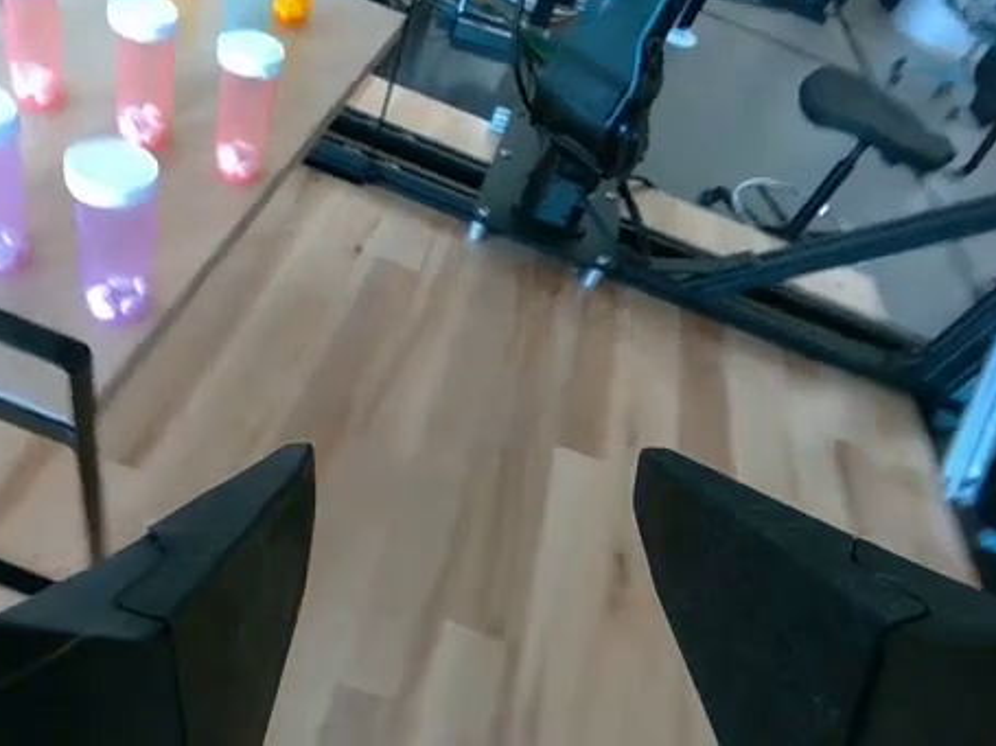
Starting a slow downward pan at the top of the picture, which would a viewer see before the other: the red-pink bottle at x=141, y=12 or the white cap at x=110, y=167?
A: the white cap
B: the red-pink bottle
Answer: B
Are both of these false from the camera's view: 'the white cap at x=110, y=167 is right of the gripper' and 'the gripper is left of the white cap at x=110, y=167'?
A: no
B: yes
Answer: B
